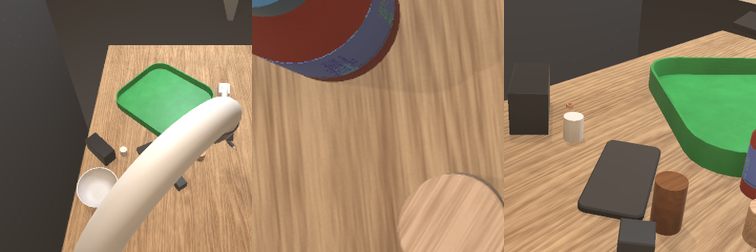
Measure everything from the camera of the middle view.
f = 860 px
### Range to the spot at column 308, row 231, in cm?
~30.1 cm

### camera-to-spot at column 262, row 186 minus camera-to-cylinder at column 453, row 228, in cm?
~4.6 cm

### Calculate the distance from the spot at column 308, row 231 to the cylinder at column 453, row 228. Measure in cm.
~6.4 cm

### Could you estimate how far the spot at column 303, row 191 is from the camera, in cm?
~30.2 cm

